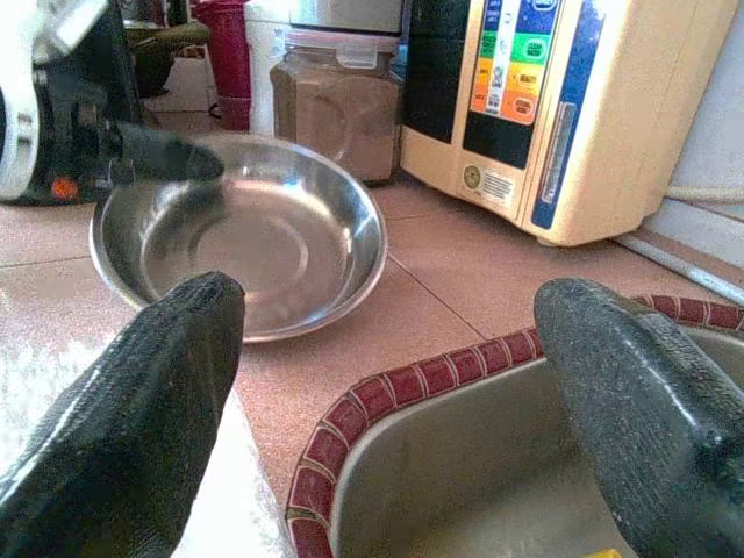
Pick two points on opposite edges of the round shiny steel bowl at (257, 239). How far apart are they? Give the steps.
True size ~ 15.6 cm
Edges: (111, 194), (379, 277)
Size in the image = sqrt((379 - 111)**2 + (277 - 194)**2) = 281 px
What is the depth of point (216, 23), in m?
0.625
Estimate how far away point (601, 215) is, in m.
0.352
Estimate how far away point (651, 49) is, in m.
0.299
